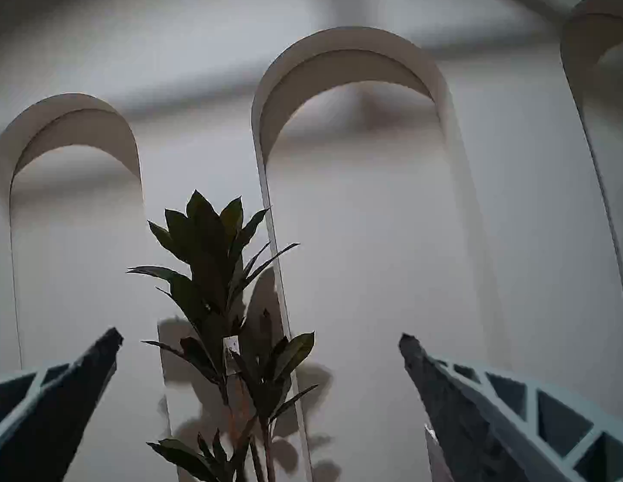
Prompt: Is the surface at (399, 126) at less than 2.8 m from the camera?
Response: Yes.

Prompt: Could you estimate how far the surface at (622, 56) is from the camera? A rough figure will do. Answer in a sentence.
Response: The camera is separated from the surface at (622, 56) by 1.83 m.

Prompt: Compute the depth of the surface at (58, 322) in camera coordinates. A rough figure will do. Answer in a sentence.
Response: The z-distance from the camera to the surface at (58, 322) is 1.77 m.

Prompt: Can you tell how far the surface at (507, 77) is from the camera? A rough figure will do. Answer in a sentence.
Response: The z-distance from the camera to the surface at (507, 77) is 1.64 m.

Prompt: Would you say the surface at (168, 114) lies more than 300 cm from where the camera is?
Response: No.

